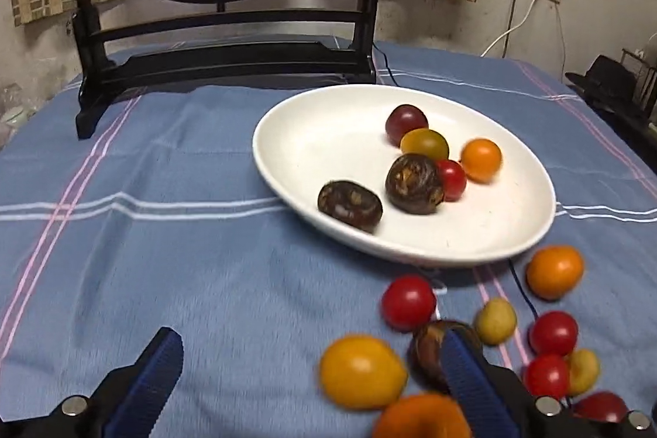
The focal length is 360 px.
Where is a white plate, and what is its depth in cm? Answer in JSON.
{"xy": [310, 139], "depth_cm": 31.9}
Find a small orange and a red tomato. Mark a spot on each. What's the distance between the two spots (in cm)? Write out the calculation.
Small orange: pixel (481, 159), depth ≈ 27.6 cm
Red tomato: pixel (452, 180), depth ≈ 25.6 cm
Offset in the image plane ≈ 4.4 cm
Depth offset = 27.6 - 25.6 = 2.0 cm
Total distance = √(offset in the image plane² + depth offset²) = √(4.4² + 2.0²) = 4.8 cm
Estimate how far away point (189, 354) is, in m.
0.178
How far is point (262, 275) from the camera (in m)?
0.219
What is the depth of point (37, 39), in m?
0.832
